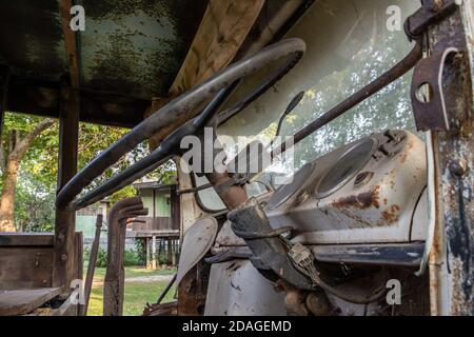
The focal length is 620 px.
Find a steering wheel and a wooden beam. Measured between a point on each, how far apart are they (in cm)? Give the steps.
Steering wheel: pixel (174, 116), depth ≈ 99.6 cm
Wooden beam: pixel (62, 179), depth ≈ 212.6 cm
Gap in the image plane ≈ 50.8 cm
Depth gap = 212.6 - 99.6 = 113.0 cm
Total distance = sqrt(gap in the image plane^2 + depth gap^2) = sqrt(50.8^2 + 113.0^2) = 123.9 cm
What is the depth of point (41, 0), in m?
1.72
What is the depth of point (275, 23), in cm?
157.6
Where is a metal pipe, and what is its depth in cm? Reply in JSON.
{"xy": [358, 96], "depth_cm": 132.4}
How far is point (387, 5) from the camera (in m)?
1.38
